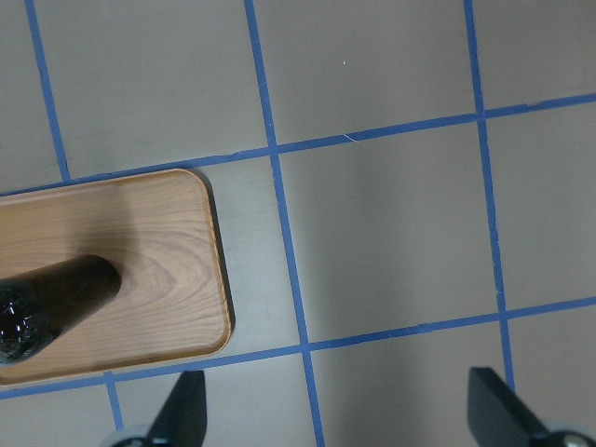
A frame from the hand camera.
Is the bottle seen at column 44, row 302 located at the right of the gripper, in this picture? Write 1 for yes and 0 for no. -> 0
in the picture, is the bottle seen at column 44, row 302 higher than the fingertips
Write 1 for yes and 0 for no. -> 1.
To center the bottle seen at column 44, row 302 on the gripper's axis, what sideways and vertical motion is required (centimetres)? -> To center the bottle seen at column 44, row 302 on the tool axis, the gripper moves 22.8 centimetres to the left and 2.9 centimetres down.
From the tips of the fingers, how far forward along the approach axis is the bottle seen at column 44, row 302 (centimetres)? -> Projected onto the approach axis, the distance from the fingertips to the bottle seen at column 44, row 302 comes to 20.0 centimetres.
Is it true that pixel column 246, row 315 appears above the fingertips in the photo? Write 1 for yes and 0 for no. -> 1.
